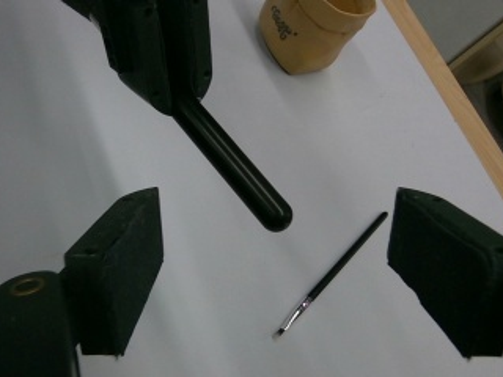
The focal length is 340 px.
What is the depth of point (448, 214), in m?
0.081
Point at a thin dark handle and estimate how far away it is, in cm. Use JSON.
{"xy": [255, 190], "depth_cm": 11.9}
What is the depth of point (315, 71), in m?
0.340
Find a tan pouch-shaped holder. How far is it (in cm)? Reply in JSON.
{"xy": [308, 27], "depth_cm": 27.9}
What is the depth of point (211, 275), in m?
0.225
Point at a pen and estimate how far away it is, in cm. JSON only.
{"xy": [330, 274], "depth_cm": 25.6}
